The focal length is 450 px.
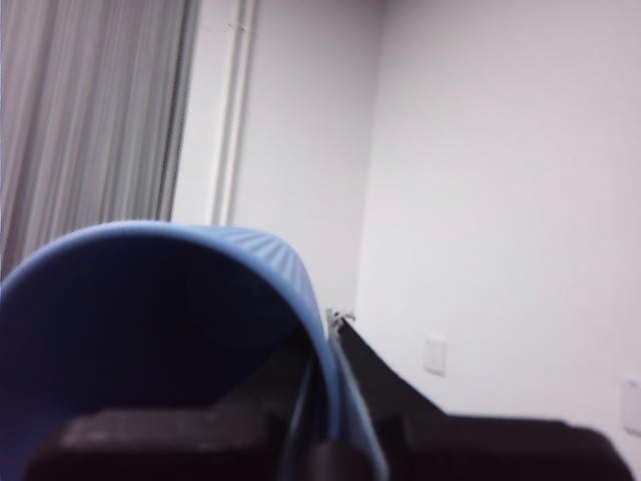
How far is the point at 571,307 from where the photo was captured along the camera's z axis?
98.7 cm

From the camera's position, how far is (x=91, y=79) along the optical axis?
142.3 cm

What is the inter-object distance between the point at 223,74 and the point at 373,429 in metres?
1.669

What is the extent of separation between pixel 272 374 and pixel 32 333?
0.064 m

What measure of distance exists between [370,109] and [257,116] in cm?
48.1

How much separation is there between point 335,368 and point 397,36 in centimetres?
191.7

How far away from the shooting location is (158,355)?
0.525ft

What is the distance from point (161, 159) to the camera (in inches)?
59.03

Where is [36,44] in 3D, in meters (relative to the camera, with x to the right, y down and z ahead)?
(-0.879, -0.586, 1.359)

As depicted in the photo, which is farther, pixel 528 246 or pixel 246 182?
pixel 246 182

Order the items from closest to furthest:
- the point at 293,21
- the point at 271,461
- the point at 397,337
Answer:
the point at 271,461
the point at 397,337
the point at 293,21

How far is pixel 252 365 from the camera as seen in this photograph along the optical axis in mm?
191

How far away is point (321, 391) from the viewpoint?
0.338 ft

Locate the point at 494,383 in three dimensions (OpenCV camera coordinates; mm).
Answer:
(400, 349, 1096)

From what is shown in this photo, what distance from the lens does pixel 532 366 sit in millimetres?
1024

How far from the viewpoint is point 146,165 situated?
1.477 metres

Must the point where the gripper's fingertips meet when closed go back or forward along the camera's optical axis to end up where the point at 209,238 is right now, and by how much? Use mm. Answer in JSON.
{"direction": "back", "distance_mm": 31}

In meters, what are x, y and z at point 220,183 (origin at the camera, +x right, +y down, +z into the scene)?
(-0.362, -0.186, 1.518)

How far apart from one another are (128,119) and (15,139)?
1.048 ft

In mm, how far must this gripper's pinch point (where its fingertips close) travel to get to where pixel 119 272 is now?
67

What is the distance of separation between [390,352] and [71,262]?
1.393 metres

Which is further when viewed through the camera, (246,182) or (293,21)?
(293,21)

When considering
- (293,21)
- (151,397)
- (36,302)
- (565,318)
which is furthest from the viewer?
(293,21)

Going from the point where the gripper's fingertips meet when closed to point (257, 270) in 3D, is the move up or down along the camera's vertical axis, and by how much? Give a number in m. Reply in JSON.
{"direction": "up", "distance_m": 0.023}

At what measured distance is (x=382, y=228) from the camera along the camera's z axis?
1.616 metres

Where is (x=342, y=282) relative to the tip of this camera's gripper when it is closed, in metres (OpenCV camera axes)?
(0.048, 0.127, 1.520)
